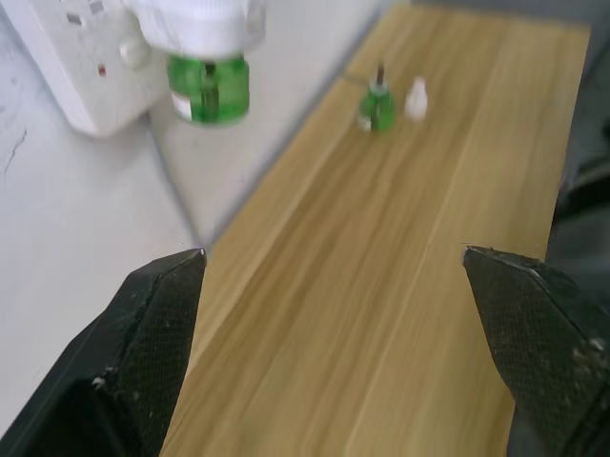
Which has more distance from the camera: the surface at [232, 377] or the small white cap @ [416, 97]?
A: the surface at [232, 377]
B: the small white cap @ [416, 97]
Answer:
B: the small white cap @ [416, 97]
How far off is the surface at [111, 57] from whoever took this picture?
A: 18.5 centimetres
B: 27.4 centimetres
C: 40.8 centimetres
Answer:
A: 18.5 centimetres
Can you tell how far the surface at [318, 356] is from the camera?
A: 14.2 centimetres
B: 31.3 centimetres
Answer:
B: 31.3 centimetres
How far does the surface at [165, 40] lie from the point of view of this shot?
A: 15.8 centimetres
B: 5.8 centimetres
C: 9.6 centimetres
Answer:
A: 15.8 centimetres
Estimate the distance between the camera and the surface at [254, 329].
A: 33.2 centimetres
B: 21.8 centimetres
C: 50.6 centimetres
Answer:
A: 33.2 centimetres
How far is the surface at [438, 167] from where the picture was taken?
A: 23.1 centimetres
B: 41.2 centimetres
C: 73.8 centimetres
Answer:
B: 41.2 centimetres
